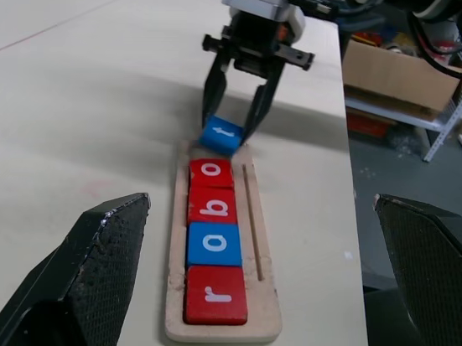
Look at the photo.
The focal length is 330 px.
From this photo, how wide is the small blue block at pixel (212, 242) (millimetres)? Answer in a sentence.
The true width of the small blue block at pixel (212, 242) is 32 millimetres.
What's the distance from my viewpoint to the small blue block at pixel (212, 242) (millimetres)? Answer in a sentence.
The small blue block at pixel (212, 242) has a depth from the camera of 205 millimetres.
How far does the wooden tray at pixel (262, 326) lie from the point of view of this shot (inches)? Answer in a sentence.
The wooden tray at pixel (262, 326) has a depth from the camera of 7.0 inches.
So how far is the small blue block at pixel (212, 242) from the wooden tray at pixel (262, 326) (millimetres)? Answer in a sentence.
The distance from the small blue block at pixel (212, 242) to the wooden tray at pixel (262, 326) is 57 millimetres.
